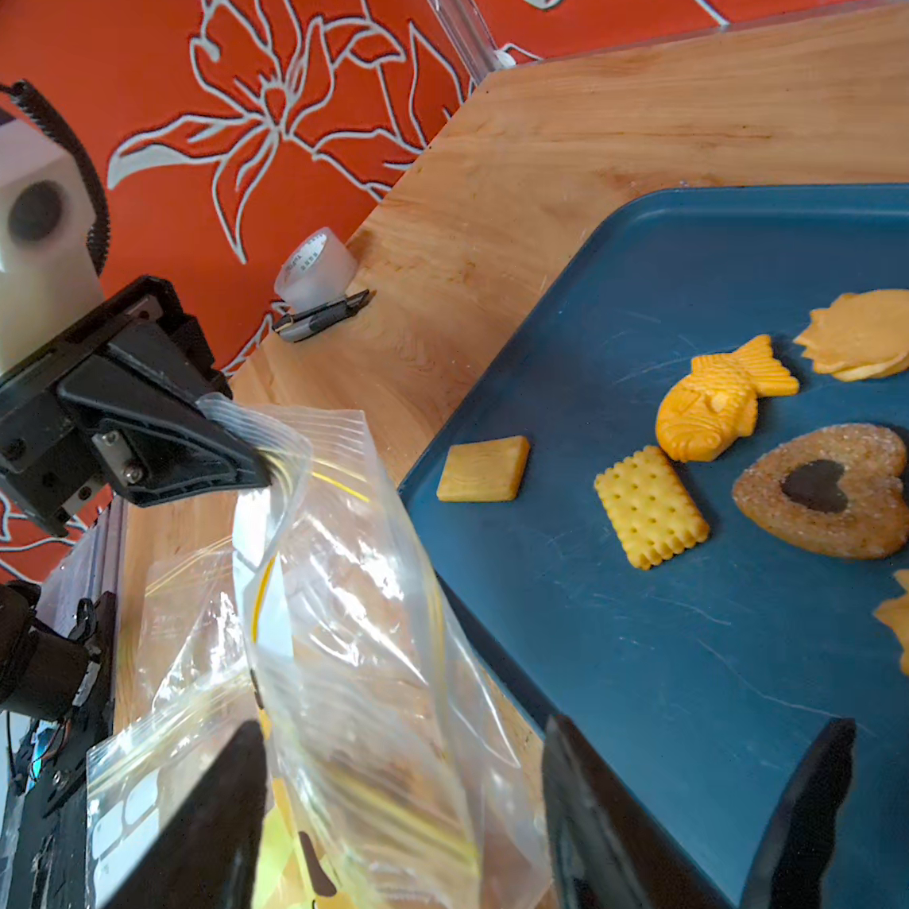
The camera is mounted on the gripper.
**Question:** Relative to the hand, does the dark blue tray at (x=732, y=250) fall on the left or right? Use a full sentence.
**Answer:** Relative to the end effector, the dark blue tray at (x=732, y=250) falls on the right.

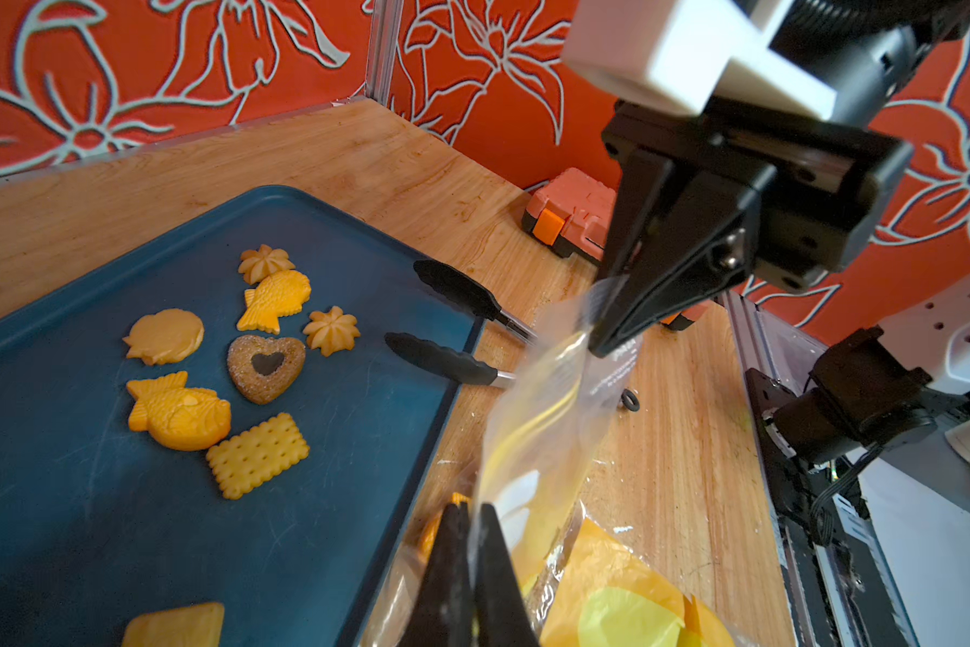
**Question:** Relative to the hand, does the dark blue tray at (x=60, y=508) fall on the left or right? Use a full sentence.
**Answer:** Relative to the end effector, the dark blue tray at (x=60, y=508) falls on the left.

